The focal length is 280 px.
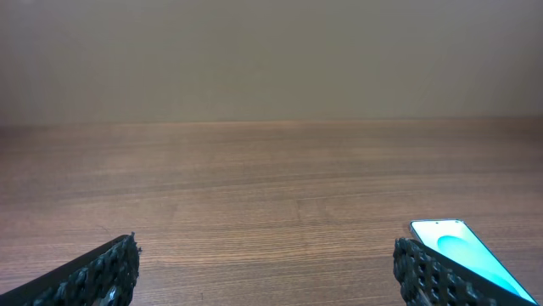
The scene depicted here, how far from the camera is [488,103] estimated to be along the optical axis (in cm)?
66.4

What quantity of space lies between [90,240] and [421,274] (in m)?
0.354

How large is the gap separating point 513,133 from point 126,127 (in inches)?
33.24

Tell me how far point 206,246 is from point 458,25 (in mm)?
644

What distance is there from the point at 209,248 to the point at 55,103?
51.2cm

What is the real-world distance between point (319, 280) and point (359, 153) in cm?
28.7

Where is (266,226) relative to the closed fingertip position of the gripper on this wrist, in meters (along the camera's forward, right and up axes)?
(0.249, -0.005, -0.057)

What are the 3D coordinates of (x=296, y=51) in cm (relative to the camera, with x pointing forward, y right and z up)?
(56.3, 5.0, 20.9)

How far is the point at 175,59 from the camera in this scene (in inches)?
21.65

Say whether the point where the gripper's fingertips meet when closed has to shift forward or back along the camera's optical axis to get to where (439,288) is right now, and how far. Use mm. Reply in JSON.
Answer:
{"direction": "back", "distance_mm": 21}

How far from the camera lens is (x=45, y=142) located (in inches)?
20.85

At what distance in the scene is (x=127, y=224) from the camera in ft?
1.122

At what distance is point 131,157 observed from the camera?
1.585ft

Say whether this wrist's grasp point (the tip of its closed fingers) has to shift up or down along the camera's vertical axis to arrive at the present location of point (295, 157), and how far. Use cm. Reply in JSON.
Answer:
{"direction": "up", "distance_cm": 2.7}

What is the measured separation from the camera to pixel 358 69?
59.2 cm

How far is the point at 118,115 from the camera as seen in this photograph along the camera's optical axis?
597mm

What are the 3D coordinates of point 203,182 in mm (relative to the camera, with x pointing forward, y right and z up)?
(423, -105, -44)

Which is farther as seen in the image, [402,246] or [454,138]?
[454,138]

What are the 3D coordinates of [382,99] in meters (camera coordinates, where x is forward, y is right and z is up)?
(0.634, 0.255, 0.124)

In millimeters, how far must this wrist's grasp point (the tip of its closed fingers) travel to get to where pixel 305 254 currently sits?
229

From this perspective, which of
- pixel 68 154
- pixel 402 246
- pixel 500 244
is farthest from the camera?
pixel 68 154

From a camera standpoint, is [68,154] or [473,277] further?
[68,154]

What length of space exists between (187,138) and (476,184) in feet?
1.684

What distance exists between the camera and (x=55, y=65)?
536 mm

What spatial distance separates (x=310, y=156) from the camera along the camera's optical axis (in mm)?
495

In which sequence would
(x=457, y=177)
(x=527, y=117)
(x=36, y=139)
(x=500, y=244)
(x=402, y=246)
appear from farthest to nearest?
(x=527, y=117), (x=36, y=139), (x=457, y=177), (x=500, y=244), (x=402, y=246)
